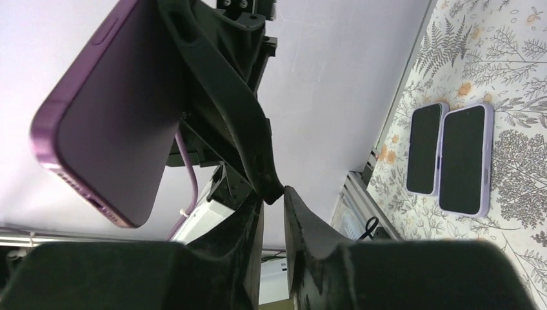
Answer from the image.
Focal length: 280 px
Q1. How far should the end effector advance along its axis to be level with the phone case at (443, 104)?
A: 12.5 centimetres
B: 26.0 centimetres
C: 2.9 centimetres
D: 6.0 centimetres
A1. B: 26.0 centimetres

Q2. State the distance between the gripper fingertips and the purple phone.
A: 15.4 centimetres
B: 8.6 centimetres
C: 49.3 centimetres
D: 27.6 centimetres
A2. B: 8.6 centimetres

Q3. How far apart sideways are the gripper tips and the phone case at (443, 104), and in what direction?
A: 26.2 centimetres to the left
B: 26.2 centimetres to the right
A3. B: 26.2 centimetres to the right

